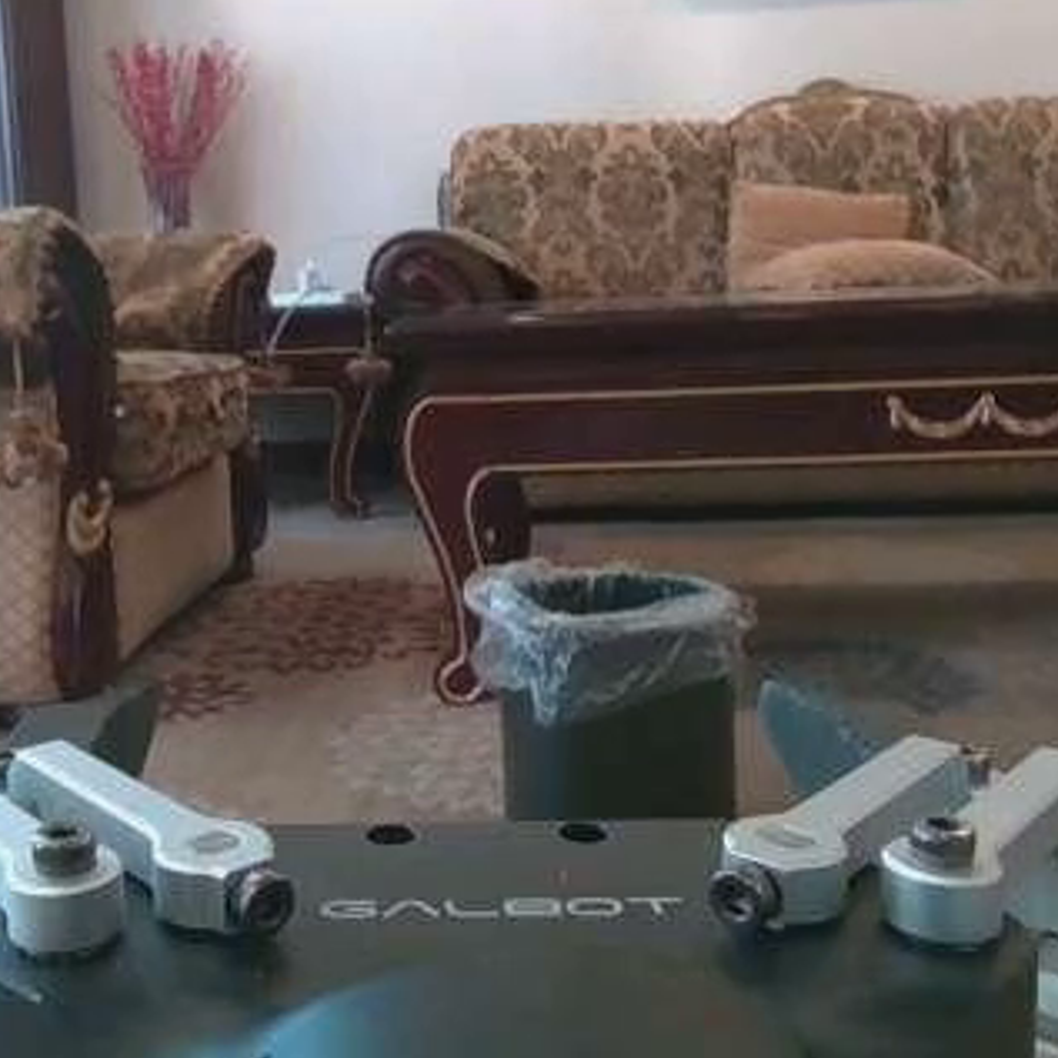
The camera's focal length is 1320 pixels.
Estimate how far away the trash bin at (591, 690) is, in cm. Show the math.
True size: about 21.2 cm
Endpoints: (498, 690), (735, 690)
Apparent size = 735 - 498 = 237 px
Distance = focal length * true size / apparent size = 1320 * 21.2 / 237 = 118.1 cm
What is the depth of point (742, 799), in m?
1.400
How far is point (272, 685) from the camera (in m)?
1.871
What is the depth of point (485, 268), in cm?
292.6
